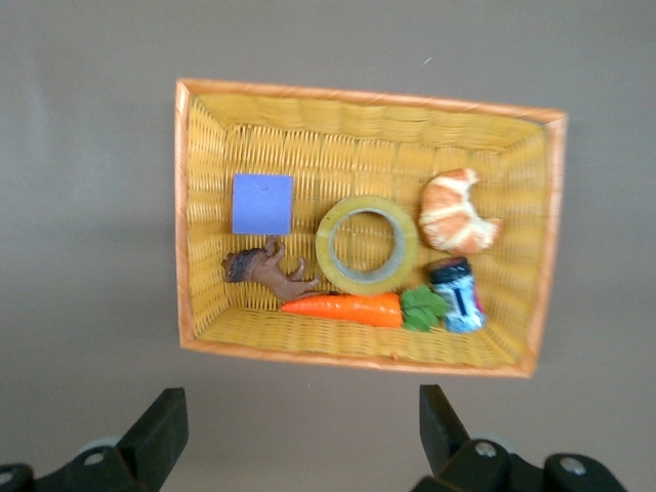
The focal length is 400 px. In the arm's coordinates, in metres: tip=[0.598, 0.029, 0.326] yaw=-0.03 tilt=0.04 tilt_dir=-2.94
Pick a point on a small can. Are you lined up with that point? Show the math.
Small can: at (460, 298)
Where the gripper would land: (327, 271)
Offset right in the image ≈ 0.148 m
Offset up in the image ≈ -0.034 m
Image right, in the arm's axes = (cos(yaw), sin(yaw)) = (cos(-0.03), sin(-0.03)) = (1.000, -0.030)
Image up, in the arm's axes = (-sin(yaw), cos(yaw)) = (0.030, 1.000)
Move = offset right × image right + offset up × image up = 0.148 × (1.000, -0.030) + (-0.034) × (0.030, 1.000) = (0.147, -0.038) m
New position = tip + move = (0.598, 0.029) + (0.147, -0.038) = (0.745, -0.009) m
Distance to move = √(0.147² + (-0.038)²) = 0.152 m
Lined up (within 0.02 m)? 0.152 ≥ 0.02, so no
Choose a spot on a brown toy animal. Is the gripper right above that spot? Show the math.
Brown toy animal: at (263, 271)
Where the gripper would land: (327, 271)
Offset right in the image ≈ -0.073 m
Offset up in the image ≈ -0.002 m
Image right, in the arm's axes = (cos(yaw), sin(yaw)) = (cos(-0.03), sin(-0.03)) = (1.000, -0.030)
Image up, in the arm's axes = (-sin(yaw), cos(yaw)) = (0.030, 1.000)
Move = offset right × image right + offset up × image up = -0.073 × (1.000, -0.030) + (-0.002) × (0.030, 1.000) = (-0.073, 0.000) m
New position = tip + move = (0.598, 0.029) + (-0.073, 0.000) = (0.525, 0.029) m
Distance to move = √((-0.073)² + 0.000²) = 0.073 m
Lined up (within 0.02 m)? 0.073 ≥ 0.02, so no
